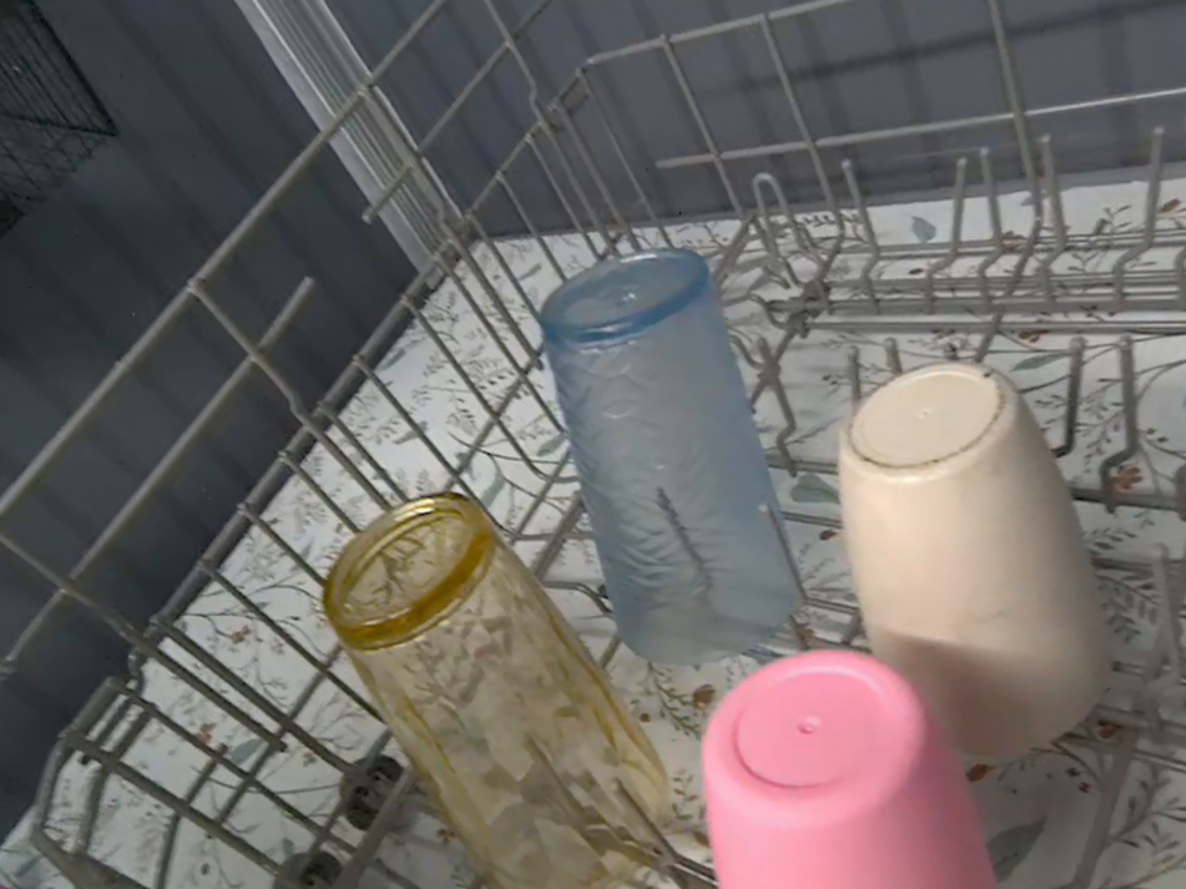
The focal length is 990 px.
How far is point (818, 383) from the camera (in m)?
0.559
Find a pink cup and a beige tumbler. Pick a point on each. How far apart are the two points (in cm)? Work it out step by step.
Pink cup: at (839, 799), depth ≈ 23.7 cm
Beige tumbler: at (977, 589), depth ≈ 29.3 cm
Difference across the image ≈ 7.0 cm
Depth difference = 29.3 − 23.7 = 5.6 cm
Straight-line distance = √(difference across the image² + depth difference²) = √(7.0² + 5.6²) = 9.0 cm
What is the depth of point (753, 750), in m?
0.257
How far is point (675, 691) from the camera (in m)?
0.474
